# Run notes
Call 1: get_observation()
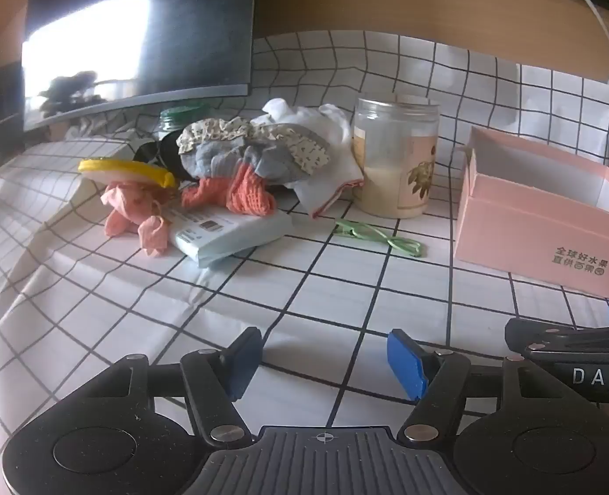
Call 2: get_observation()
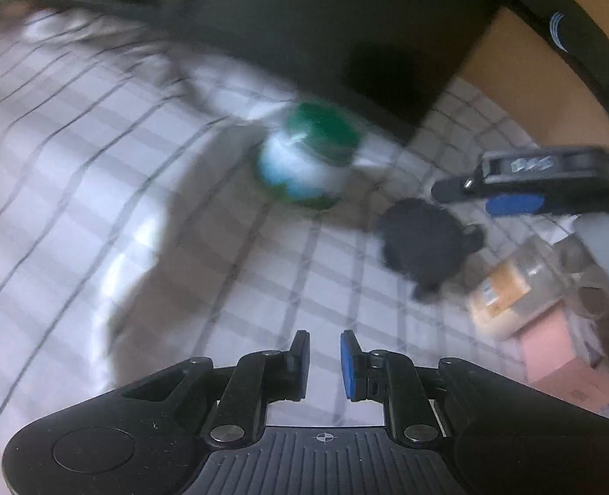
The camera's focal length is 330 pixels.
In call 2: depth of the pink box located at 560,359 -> 26.5 centimeters
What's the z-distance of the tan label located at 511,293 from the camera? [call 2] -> 28.2 centimeters
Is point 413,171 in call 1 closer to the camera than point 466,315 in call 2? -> yes
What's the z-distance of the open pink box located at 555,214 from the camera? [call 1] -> 17.7 centimeters
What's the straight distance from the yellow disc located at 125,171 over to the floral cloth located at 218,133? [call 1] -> 8.7 centimeters
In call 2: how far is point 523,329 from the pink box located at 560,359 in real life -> 8.0 centimeters
